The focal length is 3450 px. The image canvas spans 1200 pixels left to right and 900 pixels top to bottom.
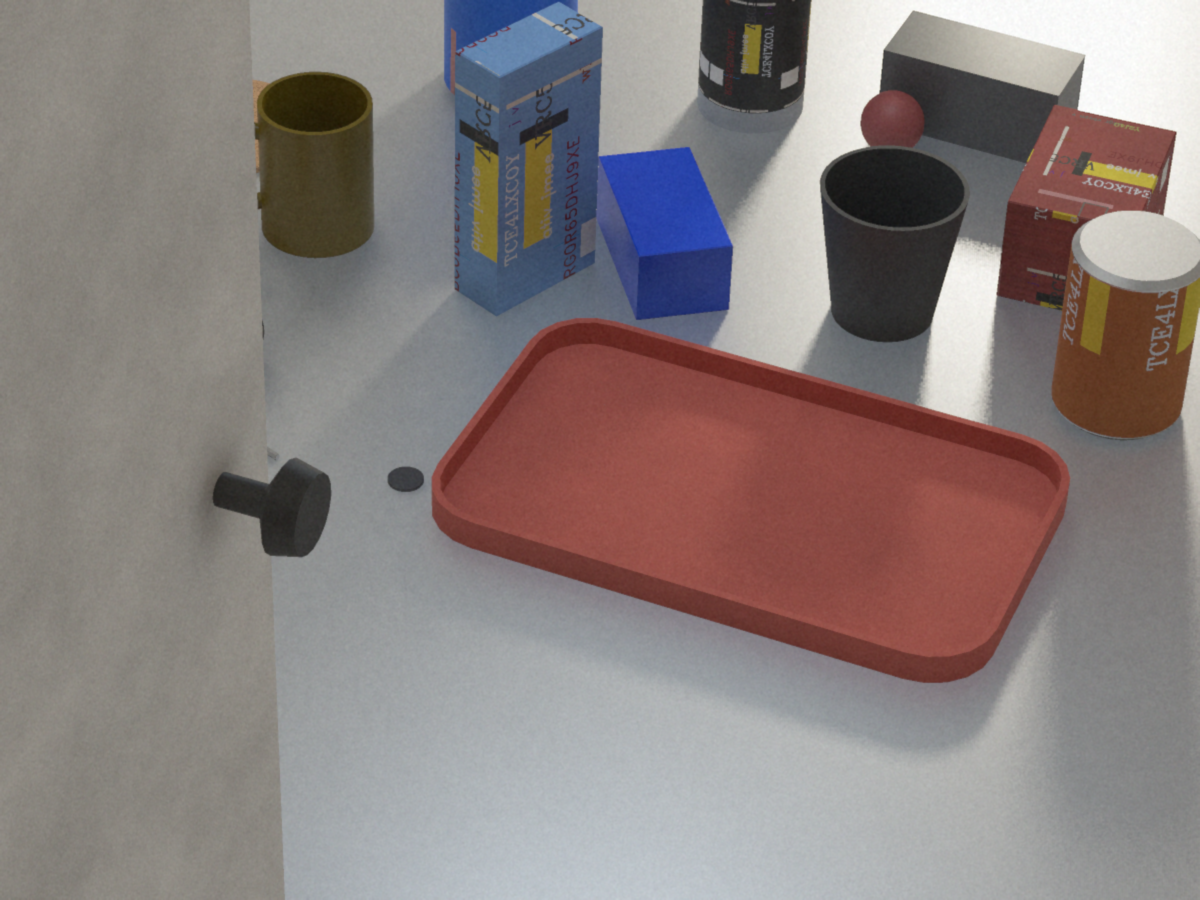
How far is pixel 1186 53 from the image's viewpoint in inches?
88.45

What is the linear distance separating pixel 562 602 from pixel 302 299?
11.94 inches

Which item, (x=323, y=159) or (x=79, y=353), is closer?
(x=79, y=353)

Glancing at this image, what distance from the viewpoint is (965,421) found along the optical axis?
1907 millimetres

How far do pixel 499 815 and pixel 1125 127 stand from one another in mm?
635

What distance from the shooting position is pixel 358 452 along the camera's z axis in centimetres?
189.9

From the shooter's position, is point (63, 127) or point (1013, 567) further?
point (1013, 567)

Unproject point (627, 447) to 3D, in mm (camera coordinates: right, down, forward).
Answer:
(15, -1, 1905)

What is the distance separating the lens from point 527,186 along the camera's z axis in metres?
1.962

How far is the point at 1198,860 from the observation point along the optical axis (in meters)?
1.673

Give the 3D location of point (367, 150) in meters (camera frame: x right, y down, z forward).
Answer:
(-0.136, -0.175, 2.018)

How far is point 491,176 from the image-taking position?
194.3cm

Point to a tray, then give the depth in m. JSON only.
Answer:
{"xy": [755, 497], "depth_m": 1.874}

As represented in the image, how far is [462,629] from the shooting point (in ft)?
5.867

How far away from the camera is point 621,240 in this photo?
201.5 cm

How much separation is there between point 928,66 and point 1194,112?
18.7cm

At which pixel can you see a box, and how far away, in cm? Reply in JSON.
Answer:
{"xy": [526, 157], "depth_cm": 194.8}

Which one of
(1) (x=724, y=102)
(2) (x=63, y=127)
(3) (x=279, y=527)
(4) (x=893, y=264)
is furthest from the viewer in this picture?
(1) (x=724, y=102)

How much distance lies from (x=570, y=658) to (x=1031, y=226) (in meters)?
0.417
